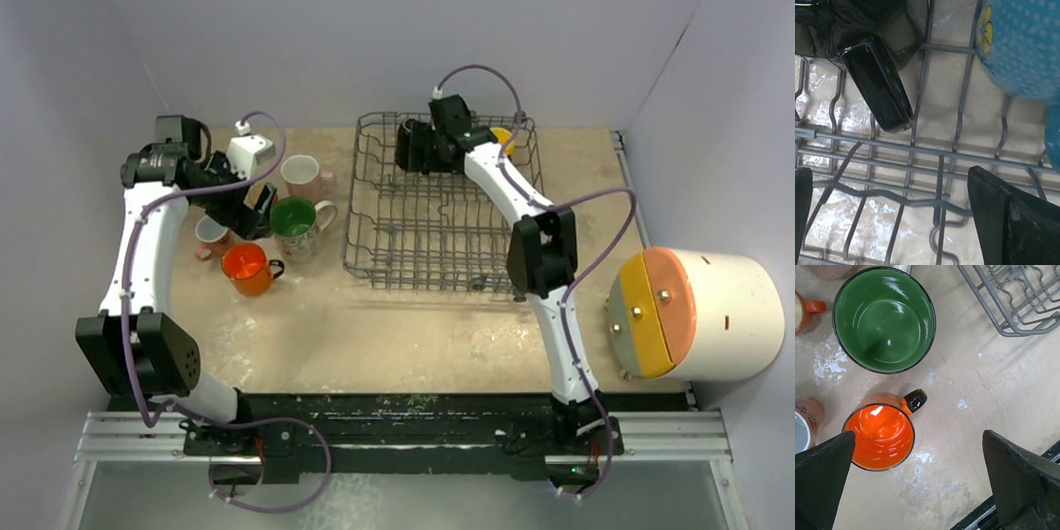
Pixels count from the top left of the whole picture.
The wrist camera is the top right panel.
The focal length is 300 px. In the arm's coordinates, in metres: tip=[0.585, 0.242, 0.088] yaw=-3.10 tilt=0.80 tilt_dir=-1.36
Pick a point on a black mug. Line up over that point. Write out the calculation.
Black mug: pixel (818, 1)
Spot straight below the gripper: (905, 153)
Gap right in the image ~ -0.012 m
Gap up in the image ~ 0.066 m
Image right, in the arm's axes = (cos(yaw), sin(yaw)) = (cos(-3.10), sin(-3.10)) = (-0.999, -0.042)
Image up, in the arm's axes = (-sin(yaw), cos(yaw)) = (0.042, -0.999)
Move = gap right * image right + gap up * image up = -0.012 * (-0.999, -0.042) + 0.066 * (0.042, -0.999) = (0.015, -0.065) m
New position = tip + move = (0.585, 0.242) + (0.015, -0.065) = (0.600, 0.177) m
Length of the move = sqrt(0.015**2 + (-0.065)**2) = 0.067 m
Already lined up (within 0.02 m)? 0.067 >= 0.02, so no
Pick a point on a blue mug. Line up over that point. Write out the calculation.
Blue mug: pixel (1045, 31)
Spot straight below the gripper: (905, 153)
Gap right in the image ~ 0.063 m
Gap up in the image ~ 0.059 m
Image right, in the arm's axes = (cos(yaw), sin(yaw)) = (cos(-3.10), sin(-3.10)) = (-0.999, -0.042)
Image up, in the arm's axes = (-sin(yaw), cos(yaw)) = (0.042, -0.999)
Move = gap right * image right + gap up * image up = 0.063 * (-0.999, -0.042) + 0.059 * (0.042, -0.999) = (-0.060, -0.062) m
New position = tip + move = (0.585, 0.242) + (-0.060, -0.062) = (0.525, 0.180) m
Length of the move = sqrt((-0.060)**2 + (-0.062)**2) = 0.086 m
Already lined up (within 0.02 m)? 0.086 >= 0.02, so no
